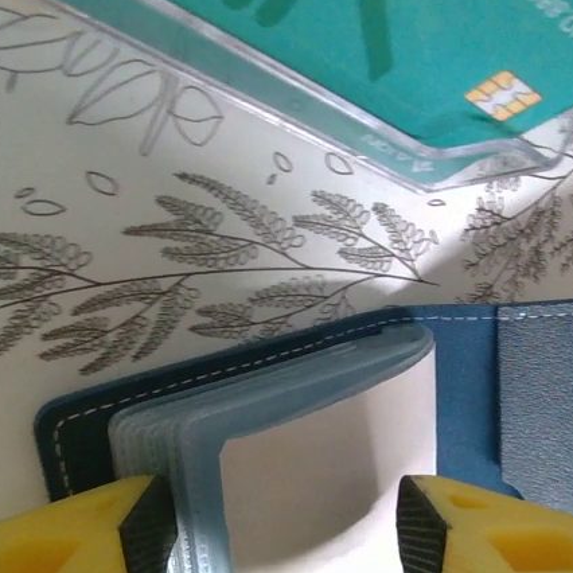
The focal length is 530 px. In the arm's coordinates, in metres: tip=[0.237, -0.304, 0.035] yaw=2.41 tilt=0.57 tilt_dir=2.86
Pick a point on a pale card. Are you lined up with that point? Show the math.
Pale card: at (338, 482)
Going straight down, the gripper lands at: (285, 499)
Error right in the image ≈ 0.010 m
Error up in the image ≈ 0.001 m
Image right, in the arm's axes = (cos(yaw), sin(yaw)) = (cos(2.41), sin(2.41)) = (-0.744, 0.668)
Image up, in the arm's axes = (-sin(yaw), cos(yaw)) = (-0.668, -0.744)
Move = error right × image right + error up × image up = 0.010 × (-0.744, 0.668) + 0.001 × (-0.668, -0.744) = (-0.008, 0.006) m
Goal = tip + move = (0.237, -0.304) + (-0.008, 0.006) = (0.229, -0.298) m
Distance to move = √((-0.008)² + 0.006²) = 0.010 m
Lined up (within 0.02 m)? 0.010 < 0.02, so yes
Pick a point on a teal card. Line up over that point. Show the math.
Teal card: at (405, 38)
Going straight down, the gripper lands at: (285, 499)
Error right in the image ≈ 0.018 m
Error up in the image ≈ 0.076 m
Image right, in the arm's axes = (cos(yaw), sin(yaw)) = (cos(2.41), sin(2.41)) = (-0.744, 0.668)
Image up, in the arm's axes = (-sin(yaw), cos(yaw)) = (-0.668, -0.744)
Move = error right × image right + error up × image up = 0.018 × (-0.744, 0.668) + 0.076 × (-0.668, -0.744) = (-0.064, -0.045) m
Goal = tip + move = (0.237, -0.304) + (-0.064, -0.045) = (0.173, -0.349) m
Distance to move = √((-0.064)² + (-0.045)²) = 0.078 m
Lined up before the move (within 0.02 m)? 0.078 ≥ 0.02, so no
